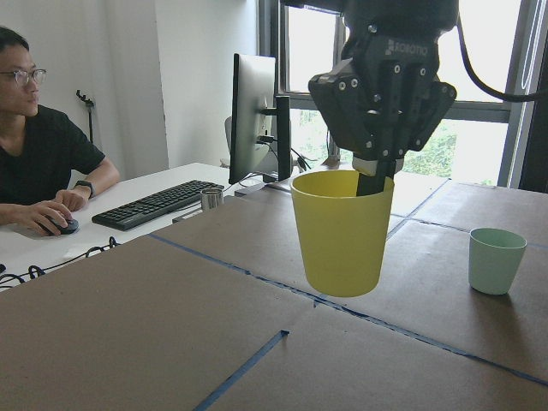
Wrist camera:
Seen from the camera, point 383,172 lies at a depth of 34.1 centimeters.
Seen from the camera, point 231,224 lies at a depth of 85.8 centimeters.
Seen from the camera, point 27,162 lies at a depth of 129.7 centimeters.
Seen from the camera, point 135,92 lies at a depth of 229.0 centimeters.
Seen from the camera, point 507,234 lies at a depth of 61.0 centimeters.
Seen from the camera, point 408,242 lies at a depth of 77.2 centimeters.
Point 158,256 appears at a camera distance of 71.7 centimeters.
